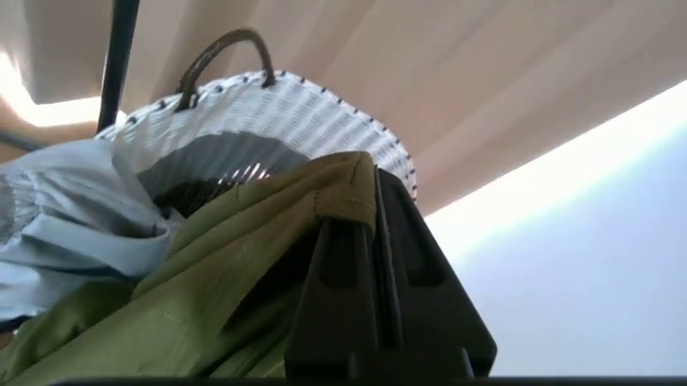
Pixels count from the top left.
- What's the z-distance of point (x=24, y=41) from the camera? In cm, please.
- Around 58.4 centimeters.
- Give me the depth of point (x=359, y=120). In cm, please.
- Around 58.3 centimeters.
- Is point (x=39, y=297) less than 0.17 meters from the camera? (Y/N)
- N.
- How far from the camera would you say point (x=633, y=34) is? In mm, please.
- Around 520 millimeters.
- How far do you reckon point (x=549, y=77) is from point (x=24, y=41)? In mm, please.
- Around 893 millimeters.
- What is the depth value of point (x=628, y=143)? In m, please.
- Around 0.659 meters.
